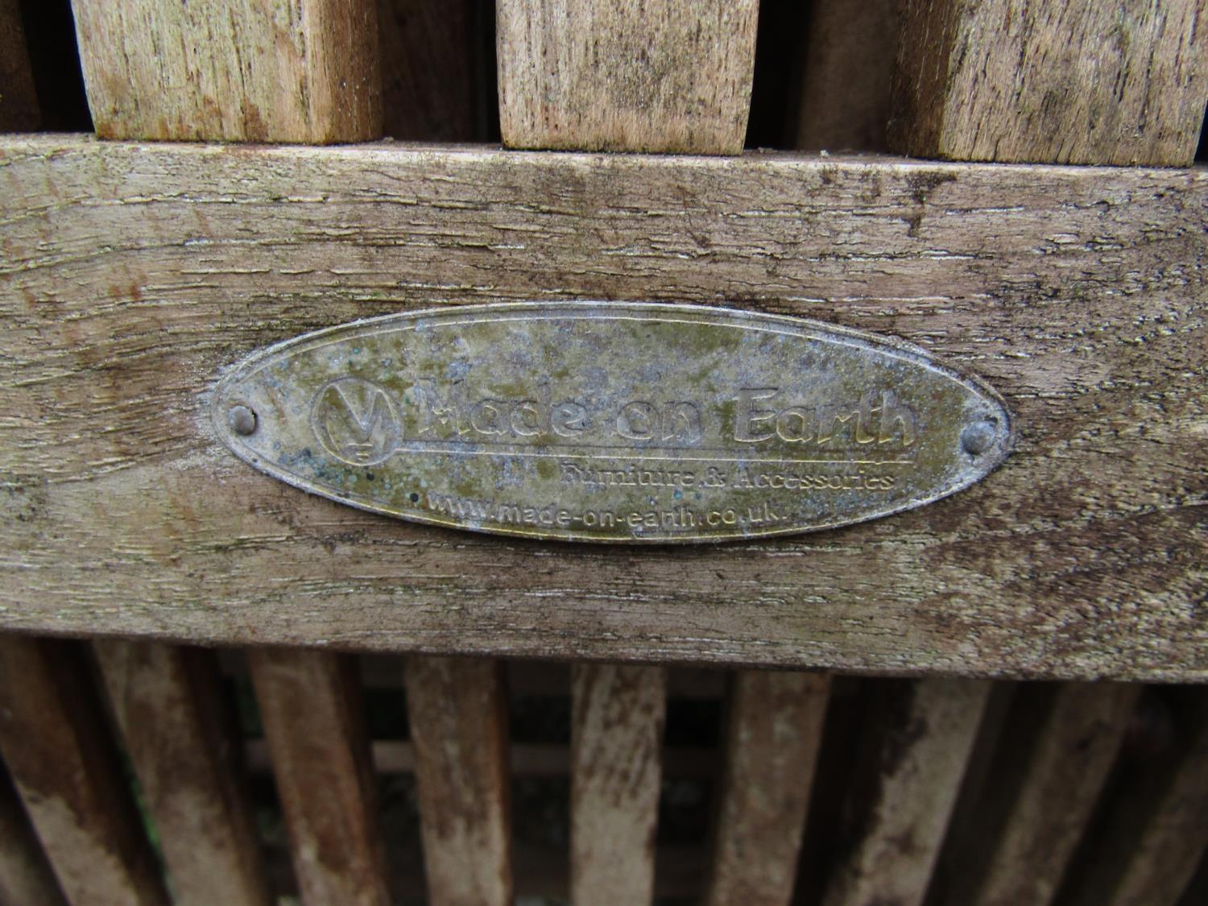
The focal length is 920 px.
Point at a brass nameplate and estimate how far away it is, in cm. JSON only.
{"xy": [610, 423], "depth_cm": 9.1}
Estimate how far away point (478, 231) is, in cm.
8.8
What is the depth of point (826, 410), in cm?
9.1
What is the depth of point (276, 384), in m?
0.092
